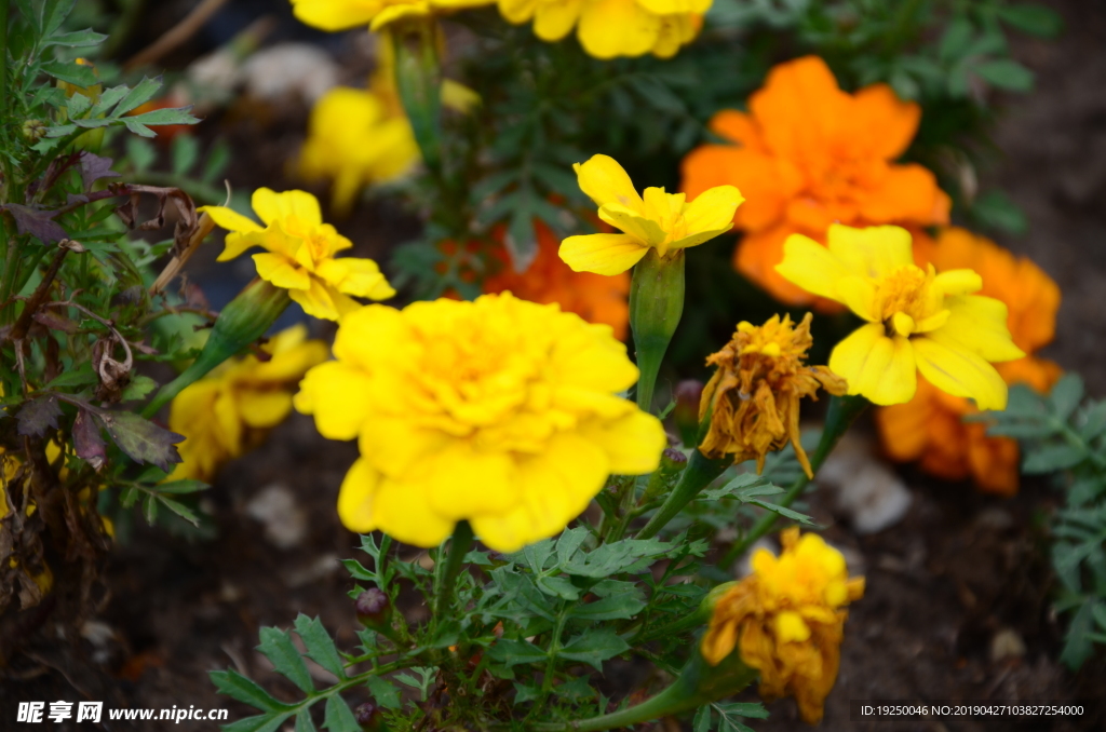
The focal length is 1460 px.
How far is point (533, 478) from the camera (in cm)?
18.4
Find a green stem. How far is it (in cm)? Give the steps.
Location: (825, 447)
Endpoints: (728, 566), (861, 396)
Size in pixels = sqrt((861 - 728)^2 + (566 - 396)^2) = 216 px
Physical size: about 3.4 cm
Distance = focal length * physical size / size in pixels = 1460 * 3.4 / 216 = 23.0 cm
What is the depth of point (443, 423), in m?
0.180
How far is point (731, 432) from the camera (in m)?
0.202
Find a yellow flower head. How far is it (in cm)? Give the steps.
Location: (477, 419)
Endpoints: (295, 406), (660, 425)
Size in pixels = sqrt((660 - 295)^2 + (425 - 406)^2) = 365 px
Physical size: about 4.6 cm
Distance = focal length * physical size / size in pixels = 1460 * 4.6 / 365 = 18.4 cm
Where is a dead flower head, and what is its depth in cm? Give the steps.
Location: (763, 391)
Endpoints: (730, 453), (808, 313)
Size in pixels = sqrt((808 - 730)^2 + (453 - 313)^2) = 160 px
Physical size: about 2.2 cm
Distance = focal length * physical size / size in pixels = 1460 * 2.2 / 160 = 20.1 cm
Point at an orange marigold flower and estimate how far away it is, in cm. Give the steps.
Location: (813, 167)
Endpoints: (683, 189), (908, 145)
Size in pixels = sqrt((908 - 683)^2 + (189 - 145)^2) = 229 px
Physical size: about 4.7 cm
Distance = focal length * physical size / size in pixels = 1460 * 4.7 / 229 = 30.0 cm
